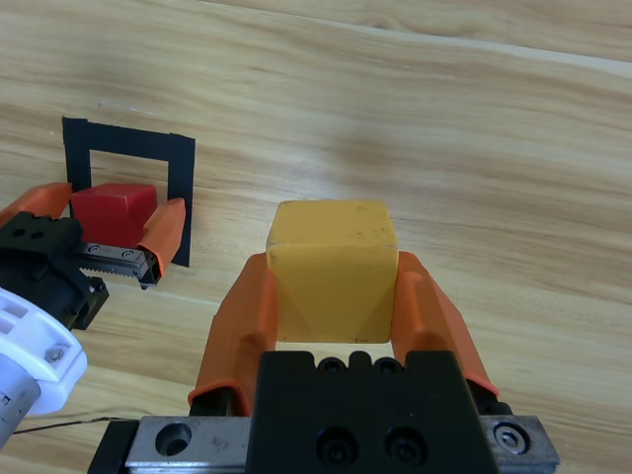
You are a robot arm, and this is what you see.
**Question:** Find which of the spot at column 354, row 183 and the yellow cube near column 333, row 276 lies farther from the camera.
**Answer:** The spot at column 354, row 183

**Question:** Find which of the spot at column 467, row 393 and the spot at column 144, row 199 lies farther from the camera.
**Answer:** The spot at column 144, row 199

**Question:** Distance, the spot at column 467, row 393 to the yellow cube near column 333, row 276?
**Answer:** 6.0 centimeters

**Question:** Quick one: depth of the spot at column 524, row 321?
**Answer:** 29.9 centimeters

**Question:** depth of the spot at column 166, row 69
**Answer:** 26.4 centimeters

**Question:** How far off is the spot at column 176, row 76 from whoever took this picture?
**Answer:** 26.5 centimeters

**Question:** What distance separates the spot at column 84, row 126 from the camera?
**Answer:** 28.4 centimeters

